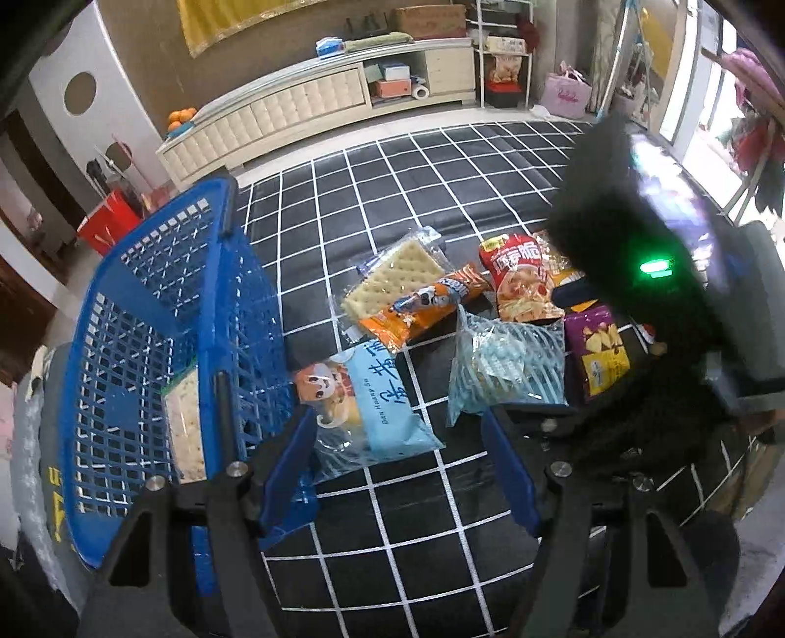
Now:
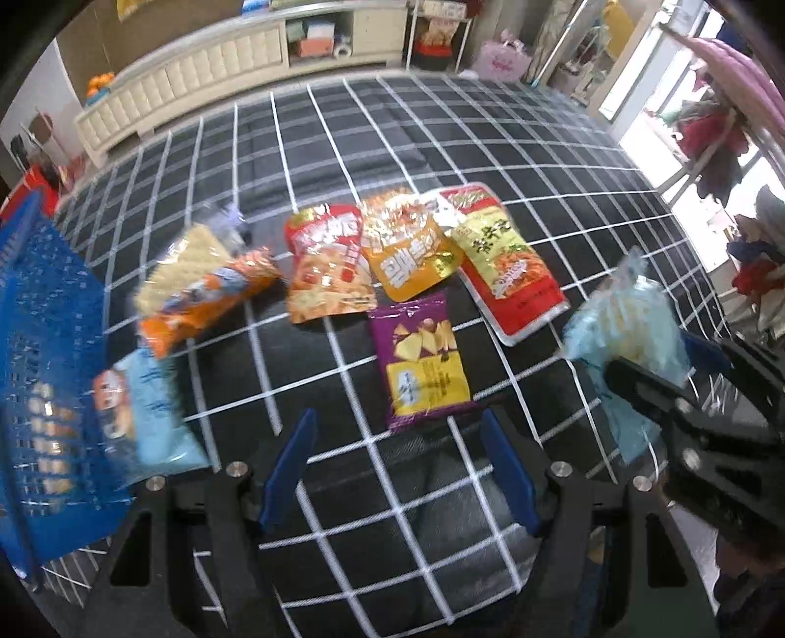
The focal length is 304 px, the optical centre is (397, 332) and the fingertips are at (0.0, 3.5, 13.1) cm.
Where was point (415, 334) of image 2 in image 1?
[596, 333]
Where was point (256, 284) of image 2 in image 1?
[471, 294]
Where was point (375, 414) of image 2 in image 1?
[574, 395]
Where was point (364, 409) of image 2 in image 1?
[566, 391]
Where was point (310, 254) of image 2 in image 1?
[513, 272]
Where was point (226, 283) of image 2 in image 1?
[452, 291]
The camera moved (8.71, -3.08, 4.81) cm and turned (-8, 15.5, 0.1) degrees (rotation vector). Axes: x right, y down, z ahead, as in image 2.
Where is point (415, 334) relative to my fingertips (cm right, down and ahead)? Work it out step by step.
Same point in image 1: (596, 333)
Lens distortion: too large to triangulate
Depth by eye: about 19.5 cm
Right of the camera = (x - centre x) * depth / focal length = (415 - 397) * 19.5 / 304 = 1.2 cm
Down from the camera = (y - centre y) * depth / focal length = (334 - 332) * 19.5 / 304 = 0.1 cm
From the fingertips = (right, down, depth) - fingertips = (1.2, 0.1, 19.5) - (0.0, 3.5, 13.1) = (1.2, -3.4, 6.4) cm
Would the fingertips close on that exact spot? no
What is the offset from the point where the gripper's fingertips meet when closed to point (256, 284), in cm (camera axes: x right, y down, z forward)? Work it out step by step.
Same point in image 1: (471, 294)
Lens distortion: too large to triangulate
Depth by eye: about 18.3 cm
Right of the camera: about -9.3 cm
Down from the camera: about -3.1 cm
From the fingertips = (right, down, depth) - fingertips = (-9.3, -3.1, 18.3) - (0.0, 3.5, 13.1) = (-9.3, -6.6, 5.2) cm
Would the fingertips close on that exact spot? no
